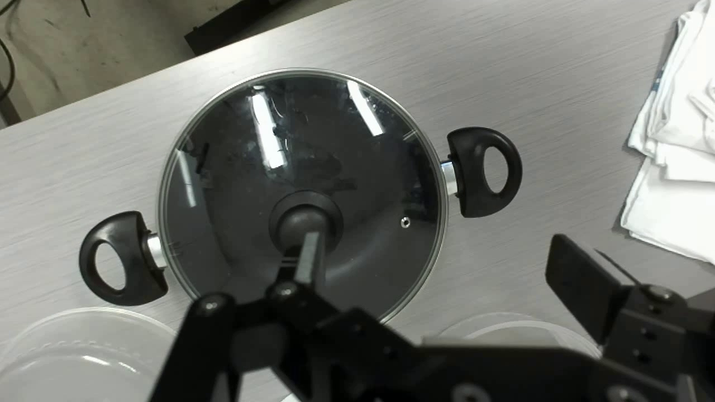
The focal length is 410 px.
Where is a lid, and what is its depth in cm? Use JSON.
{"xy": [301, 137], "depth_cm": 35.7}
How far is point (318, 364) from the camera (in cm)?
9.7
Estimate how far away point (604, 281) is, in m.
0.13
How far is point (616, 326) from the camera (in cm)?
9.5
